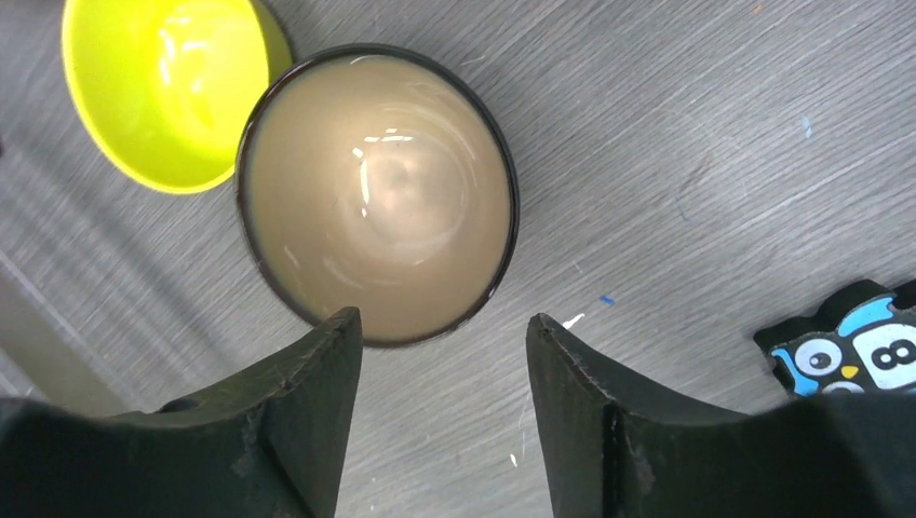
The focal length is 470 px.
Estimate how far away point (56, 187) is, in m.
0.317
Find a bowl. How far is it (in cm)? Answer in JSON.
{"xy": [376, 183], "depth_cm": 24.4}
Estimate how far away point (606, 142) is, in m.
0.222
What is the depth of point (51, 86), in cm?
29.7
